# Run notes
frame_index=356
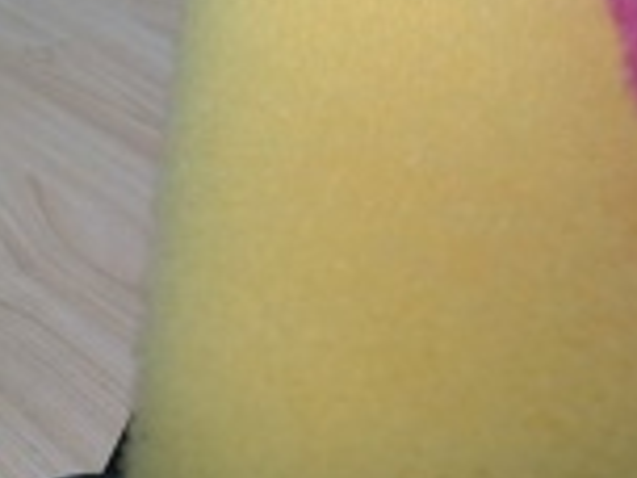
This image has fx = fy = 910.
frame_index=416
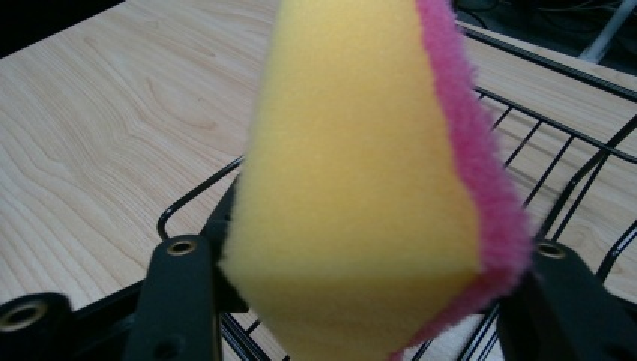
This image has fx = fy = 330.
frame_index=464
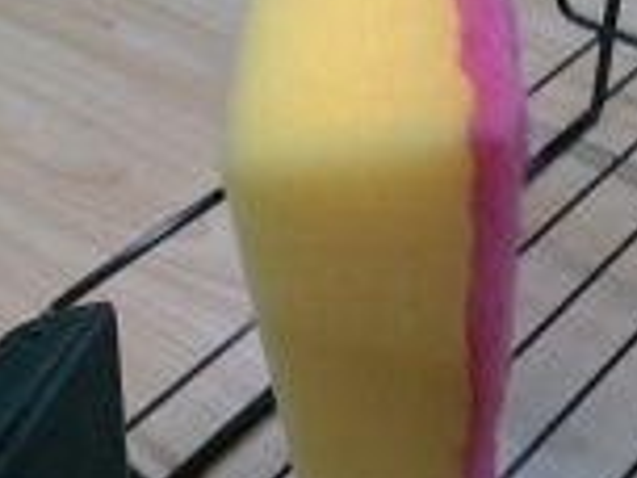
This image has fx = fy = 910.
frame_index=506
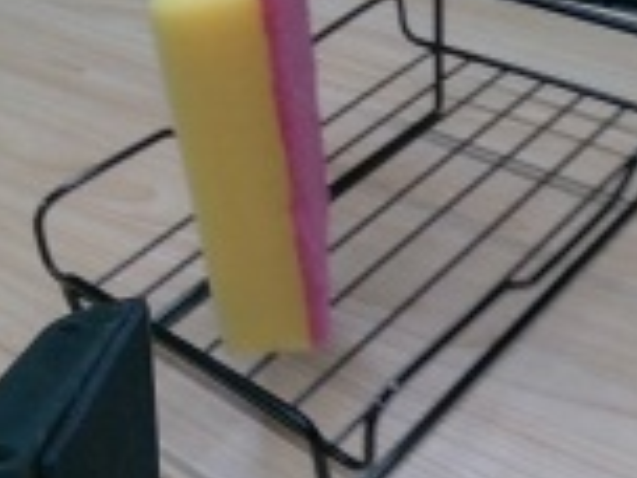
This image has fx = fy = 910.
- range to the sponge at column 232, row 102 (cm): 21
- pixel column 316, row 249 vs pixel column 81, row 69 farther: pixel column 81, row 69
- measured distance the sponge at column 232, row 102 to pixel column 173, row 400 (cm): 13
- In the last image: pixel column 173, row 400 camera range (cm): 30
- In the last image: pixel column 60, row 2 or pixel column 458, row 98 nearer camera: pixel column 458, row 98
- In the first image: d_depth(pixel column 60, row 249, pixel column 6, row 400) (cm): 5
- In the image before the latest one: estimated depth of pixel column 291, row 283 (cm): 10
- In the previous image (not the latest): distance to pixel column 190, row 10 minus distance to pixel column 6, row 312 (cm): 10
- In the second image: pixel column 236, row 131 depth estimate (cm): 24
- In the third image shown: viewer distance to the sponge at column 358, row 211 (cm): 9
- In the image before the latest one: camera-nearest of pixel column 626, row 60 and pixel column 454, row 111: pixel column 454, row 111
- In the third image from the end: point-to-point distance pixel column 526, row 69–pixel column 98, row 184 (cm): 34
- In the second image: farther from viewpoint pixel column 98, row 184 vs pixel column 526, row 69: pixel column 526, row 69
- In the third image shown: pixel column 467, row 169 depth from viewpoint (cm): 9
